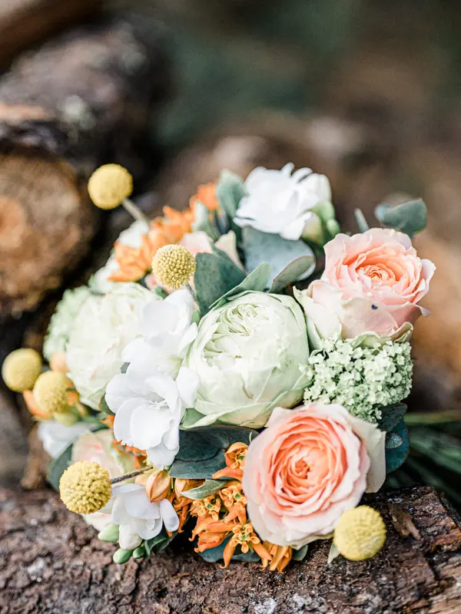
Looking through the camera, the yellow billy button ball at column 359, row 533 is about 39.0cm away.
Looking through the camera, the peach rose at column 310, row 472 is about 41.9cm away.
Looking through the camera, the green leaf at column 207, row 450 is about 46.6cm away.
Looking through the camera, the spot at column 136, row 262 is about 51.0cm away.
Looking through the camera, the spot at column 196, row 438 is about 46.6cm away.
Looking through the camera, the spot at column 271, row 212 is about 50.8cm away.
